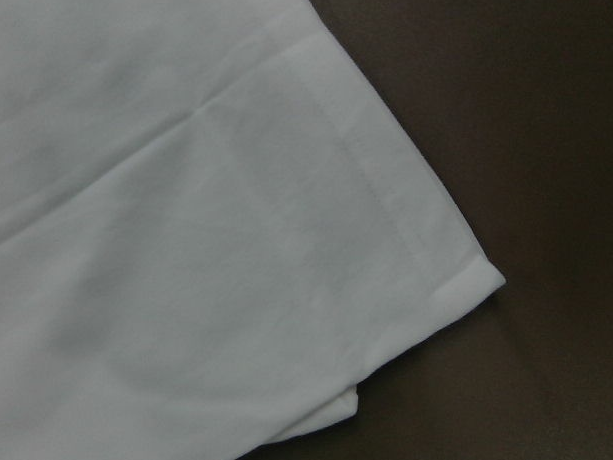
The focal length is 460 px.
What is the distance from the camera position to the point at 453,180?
0.185 m

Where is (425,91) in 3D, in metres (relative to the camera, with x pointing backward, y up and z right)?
(-0.185, 0.056, 0.048)

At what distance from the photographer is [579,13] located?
18.2cm

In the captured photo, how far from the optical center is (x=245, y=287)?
0.610 ft

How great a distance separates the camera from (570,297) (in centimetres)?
18.2

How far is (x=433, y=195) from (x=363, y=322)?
0.057 m

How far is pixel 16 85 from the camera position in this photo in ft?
0.632

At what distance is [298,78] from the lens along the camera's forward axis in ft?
0.606

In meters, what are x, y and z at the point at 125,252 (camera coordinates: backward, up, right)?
(-0.189, -0.009, -0.074)

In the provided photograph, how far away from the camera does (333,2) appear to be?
0.187 metres

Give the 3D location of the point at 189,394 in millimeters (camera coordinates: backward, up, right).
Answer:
(-187, -66, -47)

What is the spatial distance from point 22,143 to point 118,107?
45mm

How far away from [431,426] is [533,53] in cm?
15.4

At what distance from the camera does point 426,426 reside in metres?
0.186

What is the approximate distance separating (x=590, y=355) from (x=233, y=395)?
0.463 feet

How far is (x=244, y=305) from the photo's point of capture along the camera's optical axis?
186 mm

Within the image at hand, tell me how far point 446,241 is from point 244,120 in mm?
94

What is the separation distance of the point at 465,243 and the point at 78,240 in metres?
0.157
